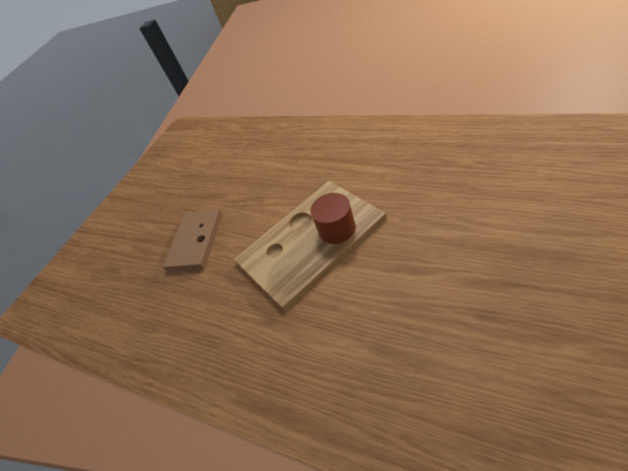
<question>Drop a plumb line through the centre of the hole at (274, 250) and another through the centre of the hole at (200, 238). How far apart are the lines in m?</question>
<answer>0.090</answer>
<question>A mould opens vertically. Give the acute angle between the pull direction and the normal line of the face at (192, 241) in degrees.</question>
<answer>2</answer>
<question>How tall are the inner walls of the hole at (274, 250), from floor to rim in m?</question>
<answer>0.006</answer>
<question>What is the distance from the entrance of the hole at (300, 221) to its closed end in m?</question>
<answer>0.005</answer>
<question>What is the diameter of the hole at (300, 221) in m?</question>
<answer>0.024</answer>
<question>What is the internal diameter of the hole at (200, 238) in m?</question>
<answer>0.010</answer>
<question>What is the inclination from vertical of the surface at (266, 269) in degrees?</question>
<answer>90</answer>
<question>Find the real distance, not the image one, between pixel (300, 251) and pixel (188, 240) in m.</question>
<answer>0.130</answer>
